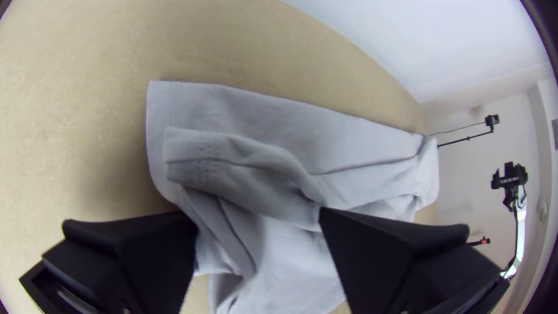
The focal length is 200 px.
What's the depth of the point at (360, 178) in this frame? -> ~0.191 meters.
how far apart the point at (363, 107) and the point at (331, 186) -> ~0.158 meters.
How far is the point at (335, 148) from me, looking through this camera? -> ~0.180 meters.
